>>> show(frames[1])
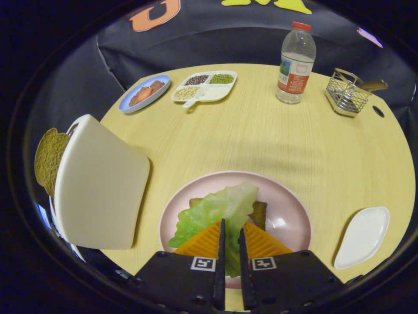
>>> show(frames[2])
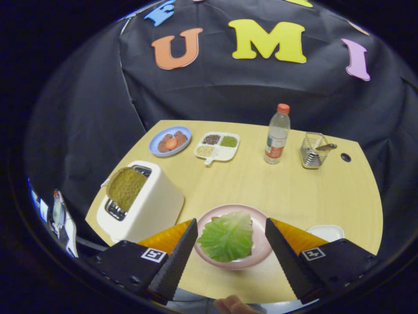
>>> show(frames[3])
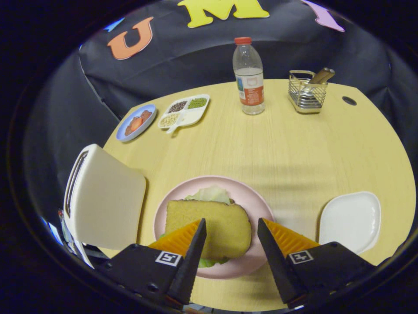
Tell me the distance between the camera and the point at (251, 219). 7.3 inches
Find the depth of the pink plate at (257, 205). 7.4 inches
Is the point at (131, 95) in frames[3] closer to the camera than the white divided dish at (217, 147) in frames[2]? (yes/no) no
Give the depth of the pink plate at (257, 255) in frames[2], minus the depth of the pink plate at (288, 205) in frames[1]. 3.3 inches
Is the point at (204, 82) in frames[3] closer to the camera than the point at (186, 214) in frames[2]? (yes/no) no
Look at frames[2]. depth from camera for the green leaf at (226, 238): 10.7 inches
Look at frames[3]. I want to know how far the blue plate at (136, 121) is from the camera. 18.8 inches
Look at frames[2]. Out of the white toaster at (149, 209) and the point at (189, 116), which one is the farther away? the point at (189, 116)
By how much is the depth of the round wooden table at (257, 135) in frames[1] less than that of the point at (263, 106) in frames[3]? 3.4 inches
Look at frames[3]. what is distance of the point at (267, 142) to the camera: 10.6 inches
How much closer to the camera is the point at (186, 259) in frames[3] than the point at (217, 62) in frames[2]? 18.7 inches
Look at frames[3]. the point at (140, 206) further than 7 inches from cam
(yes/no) yes
